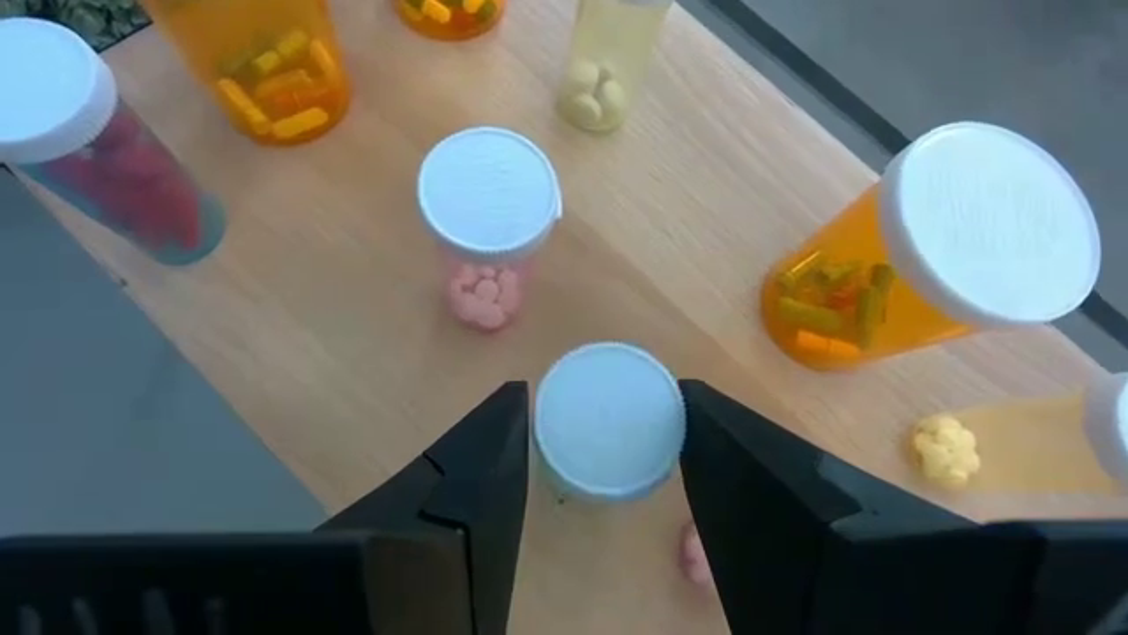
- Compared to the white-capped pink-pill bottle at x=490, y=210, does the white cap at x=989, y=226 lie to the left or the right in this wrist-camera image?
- Right
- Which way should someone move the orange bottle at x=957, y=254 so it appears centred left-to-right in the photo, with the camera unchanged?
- Left
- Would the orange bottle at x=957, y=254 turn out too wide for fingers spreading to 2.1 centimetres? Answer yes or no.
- Yes
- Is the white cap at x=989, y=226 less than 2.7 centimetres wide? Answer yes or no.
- No
